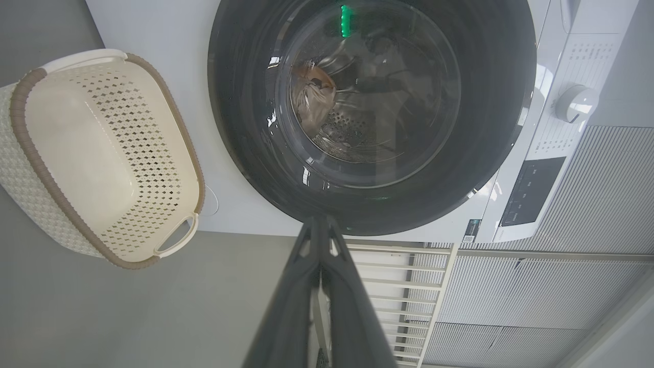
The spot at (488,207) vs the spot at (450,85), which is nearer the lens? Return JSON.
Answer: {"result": "spot at (450,85)"}
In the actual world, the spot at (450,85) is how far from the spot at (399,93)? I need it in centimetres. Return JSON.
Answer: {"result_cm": 7.9}
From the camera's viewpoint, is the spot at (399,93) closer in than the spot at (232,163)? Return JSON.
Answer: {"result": true}
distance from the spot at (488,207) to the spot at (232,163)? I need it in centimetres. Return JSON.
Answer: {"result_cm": 49.0}
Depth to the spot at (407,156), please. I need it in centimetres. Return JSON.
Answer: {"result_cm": 43.9}
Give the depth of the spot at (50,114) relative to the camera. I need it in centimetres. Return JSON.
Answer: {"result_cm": 34.8}
